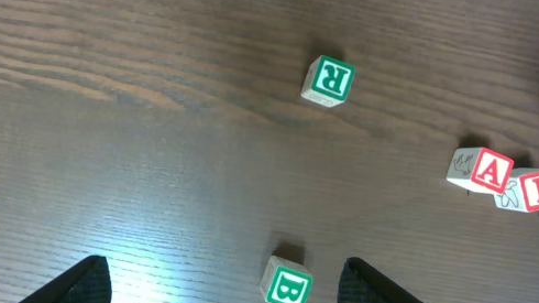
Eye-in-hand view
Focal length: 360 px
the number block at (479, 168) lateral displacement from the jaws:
Right 0.21 m
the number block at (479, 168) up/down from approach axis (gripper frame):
Down 0.07 m
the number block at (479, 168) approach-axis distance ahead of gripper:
0.18 m
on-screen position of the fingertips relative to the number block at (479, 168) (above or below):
Below
